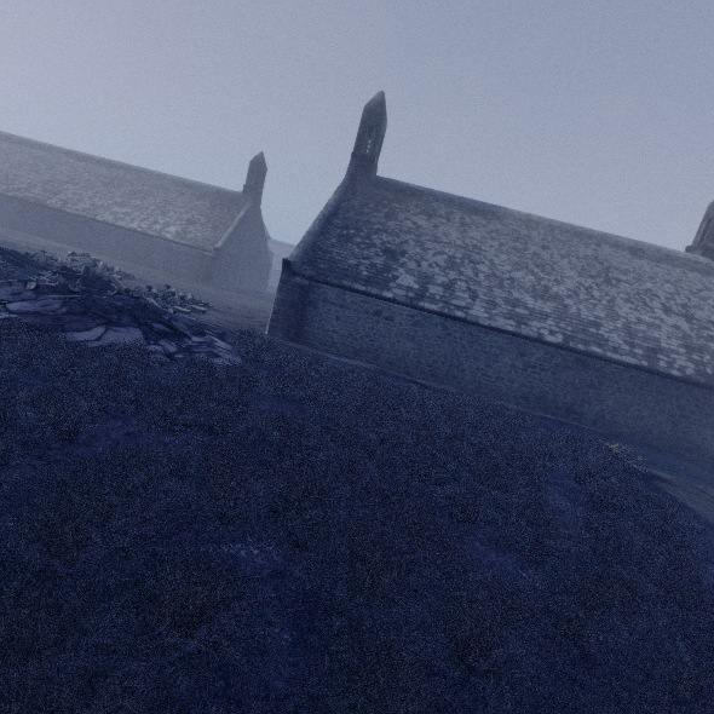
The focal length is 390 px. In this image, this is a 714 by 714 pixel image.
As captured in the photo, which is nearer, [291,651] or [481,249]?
[291,651]

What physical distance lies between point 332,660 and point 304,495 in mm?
1861

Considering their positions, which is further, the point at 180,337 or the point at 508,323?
the point at 508,323

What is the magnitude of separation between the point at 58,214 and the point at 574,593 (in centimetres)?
4444

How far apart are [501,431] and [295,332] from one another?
9459 millimetres

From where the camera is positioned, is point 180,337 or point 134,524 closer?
point 134,524

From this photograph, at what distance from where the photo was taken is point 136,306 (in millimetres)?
11539

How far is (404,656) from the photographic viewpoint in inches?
102

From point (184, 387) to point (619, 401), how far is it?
16.3 metres

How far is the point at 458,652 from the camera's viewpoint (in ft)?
9.92

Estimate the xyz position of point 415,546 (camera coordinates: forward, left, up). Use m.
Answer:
(3.81, -0.58, -1.88)

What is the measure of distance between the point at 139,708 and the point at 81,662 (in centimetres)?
42

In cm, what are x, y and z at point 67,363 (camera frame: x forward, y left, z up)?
(627, 479, -11)

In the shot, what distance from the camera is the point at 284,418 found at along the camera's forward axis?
630cm

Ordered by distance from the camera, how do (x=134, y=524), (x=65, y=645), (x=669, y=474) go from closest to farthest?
1. (x=65, y=645)
2. (x=134, y=524)
3. (x=669, y=474)

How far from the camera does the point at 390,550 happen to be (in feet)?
12.3

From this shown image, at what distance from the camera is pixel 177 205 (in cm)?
3623

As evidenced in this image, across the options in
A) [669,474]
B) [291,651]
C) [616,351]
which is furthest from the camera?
[616,351]

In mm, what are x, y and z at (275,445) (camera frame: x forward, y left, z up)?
(5611, 1200, -1305)

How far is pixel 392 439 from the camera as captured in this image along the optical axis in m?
6.94

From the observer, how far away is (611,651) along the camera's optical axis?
11.5 feet

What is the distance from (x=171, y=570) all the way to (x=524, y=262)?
62.7 ft

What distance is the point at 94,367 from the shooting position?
6.30m
